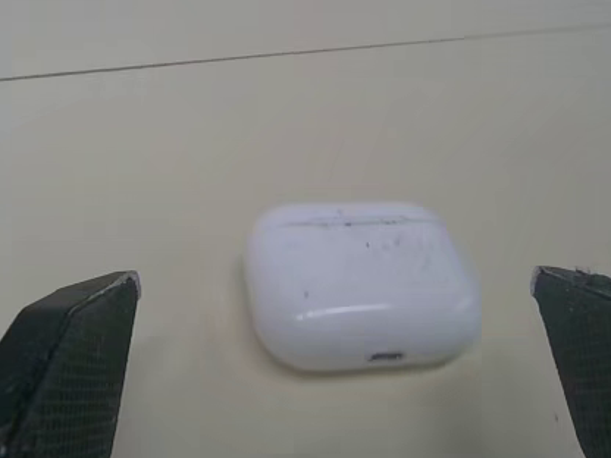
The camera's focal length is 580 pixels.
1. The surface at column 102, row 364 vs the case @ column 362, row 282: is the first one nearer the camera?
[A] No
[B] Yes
B
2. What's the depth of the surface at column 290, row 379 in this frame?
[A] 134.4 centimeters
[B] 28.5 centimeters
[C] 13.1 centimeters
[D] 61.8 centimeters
C
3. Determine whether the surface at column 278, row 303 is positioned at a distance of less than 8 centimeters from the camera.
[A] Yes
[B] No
B
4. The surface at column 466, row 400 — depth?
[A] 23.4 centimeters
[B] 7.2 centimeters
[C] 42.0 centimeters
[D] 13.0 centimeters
D
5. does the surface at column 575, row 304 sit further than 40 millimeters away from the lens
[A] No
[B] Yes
B
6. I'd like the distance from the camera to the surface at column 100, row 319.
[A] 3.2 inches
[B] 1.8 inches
A
